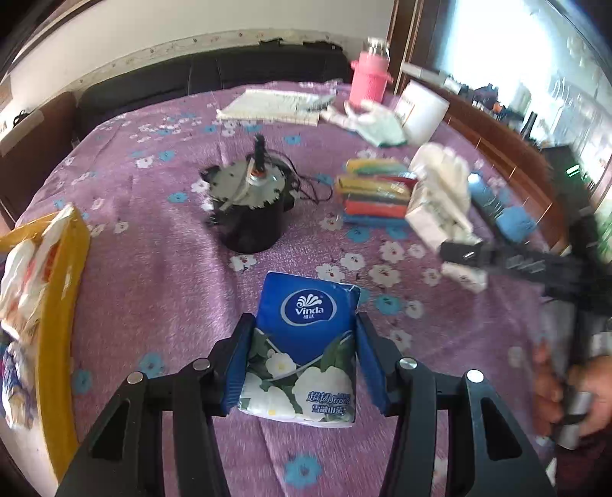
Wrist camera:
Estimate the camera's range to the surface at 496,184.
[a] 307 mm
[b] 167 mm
a

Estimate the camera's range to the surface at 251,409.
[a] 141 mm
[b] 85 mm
b

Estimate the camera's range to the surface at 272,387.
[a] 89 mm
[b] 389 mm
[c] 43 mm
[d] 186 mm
a

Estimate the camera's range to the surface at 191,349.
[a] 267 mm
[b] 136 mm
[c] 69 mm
b

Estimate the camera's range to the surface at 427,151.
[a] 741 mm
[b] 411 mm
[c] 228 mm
c

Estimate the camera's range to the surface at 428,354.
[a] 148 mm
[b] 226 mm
a

